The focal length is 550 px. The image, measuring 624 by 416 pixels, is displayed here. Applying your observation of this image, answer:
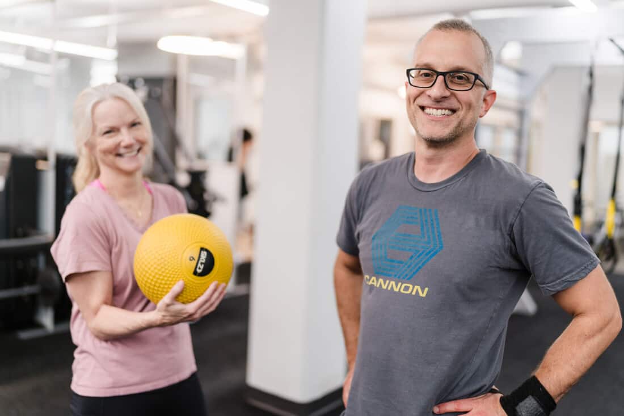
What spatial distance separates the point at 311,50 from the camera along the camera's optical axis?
3.07 metres

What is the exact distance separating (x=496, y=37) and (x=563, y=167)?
511 cm

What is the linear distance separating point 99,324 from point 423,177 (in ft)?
3.13

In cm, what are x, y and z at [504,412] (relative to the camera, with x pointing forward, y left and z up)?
(124, -43, -46)

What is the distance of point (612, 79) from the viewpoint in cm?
859

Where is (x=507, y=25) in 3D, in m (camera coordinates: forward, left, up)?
(3.19, -1.13, 1.05)

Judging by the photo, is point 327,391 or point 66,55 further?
point 66,55

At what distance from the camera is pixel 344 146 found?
331 cm

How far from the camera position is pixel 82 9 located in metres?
7.66

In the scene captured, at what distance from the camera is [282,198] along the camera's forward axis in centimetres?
324

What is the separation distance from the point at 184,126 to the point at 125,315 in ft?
26.2

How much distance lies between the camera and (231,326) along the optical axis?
510 cm

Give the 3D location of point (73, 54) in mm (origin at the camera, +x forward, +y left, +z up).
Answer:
(5969, 2578, 1656)

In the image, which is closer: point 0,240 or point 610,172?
point 0,240

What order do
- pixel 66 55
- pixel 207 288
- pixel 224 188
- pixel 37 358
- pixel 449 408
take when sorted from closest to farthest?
pixel 449 408
pixel 207 288
pixel 37 358
pixel 66 55
pixel 224 188

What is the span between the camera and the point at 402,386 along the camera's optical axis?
51.8 inches

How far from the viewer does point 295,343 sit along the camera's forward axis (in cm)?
321

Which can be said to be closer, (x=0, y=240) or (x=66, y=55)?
(x=0, y=240)

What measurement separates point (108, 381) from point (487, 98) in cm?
128

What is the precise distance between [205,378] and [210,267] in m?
2.65

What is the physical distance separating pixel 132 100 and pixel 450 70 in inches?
37.3

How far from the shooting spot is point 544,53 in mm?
3658

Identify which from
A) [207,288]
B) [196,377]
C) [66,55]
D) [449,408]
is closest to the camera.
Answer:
[449,408]
